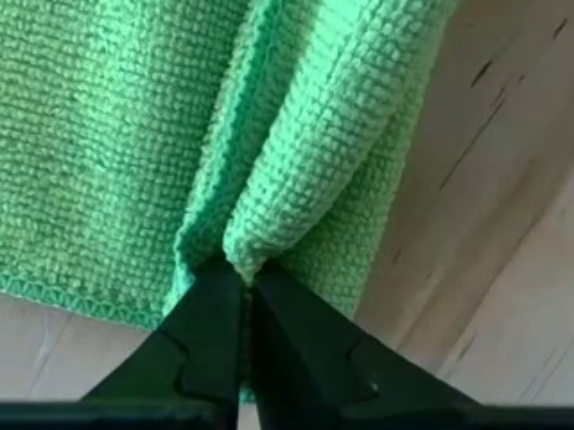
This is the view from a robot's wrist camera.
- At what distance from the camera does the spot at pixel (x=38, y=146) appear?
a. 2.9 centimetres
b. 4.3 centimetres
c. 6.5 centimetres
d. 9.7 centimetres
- d
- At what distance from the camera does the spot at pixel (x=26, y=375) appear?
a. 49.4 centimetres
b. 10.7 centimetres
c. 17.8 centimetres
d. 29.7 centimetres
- b
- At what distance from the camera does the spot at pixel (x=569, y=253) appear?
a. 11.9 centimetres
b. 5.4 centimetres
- a
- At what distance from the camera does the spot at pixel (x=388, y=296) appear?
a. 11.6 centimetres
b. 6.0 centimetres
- a
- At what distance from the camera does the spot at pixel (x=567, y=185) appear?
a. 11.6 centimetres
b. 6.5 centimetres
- a
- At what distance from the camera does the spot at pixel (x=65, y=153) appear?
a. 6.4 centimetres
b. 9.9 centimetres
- b
